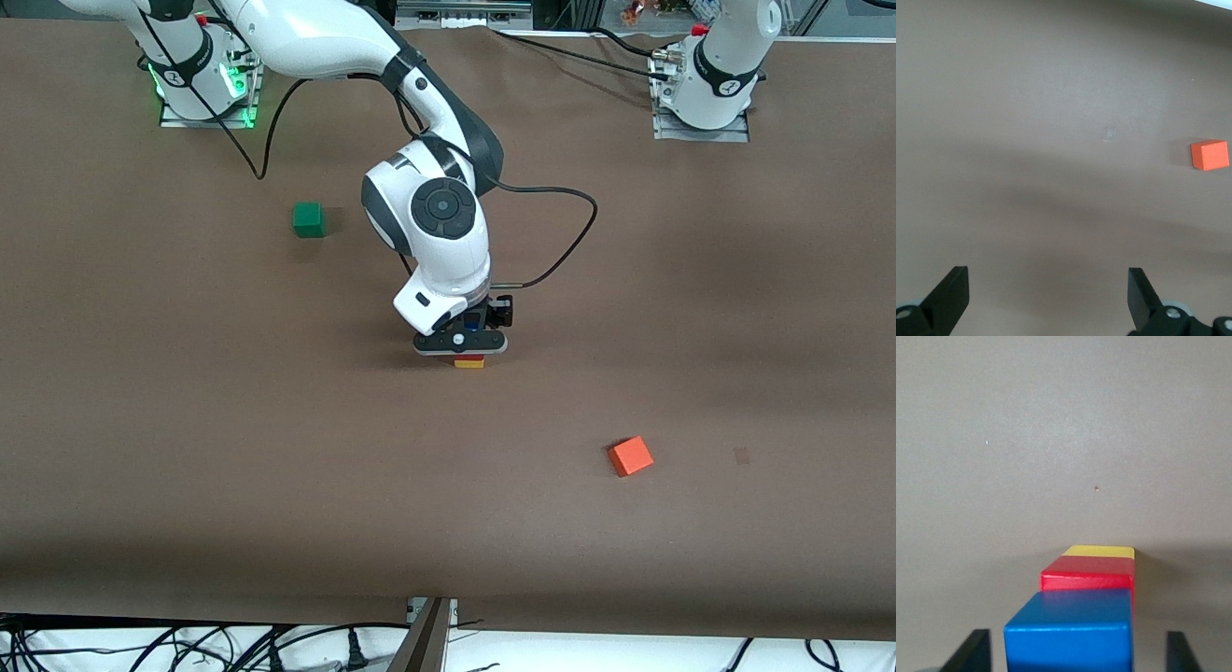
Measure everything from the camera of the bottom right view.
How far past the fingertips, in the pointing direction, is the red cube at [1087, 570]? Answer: Approximately 28 millimetres.
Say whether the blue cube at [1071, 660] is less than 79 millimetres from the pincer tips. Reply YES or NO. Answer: YES.
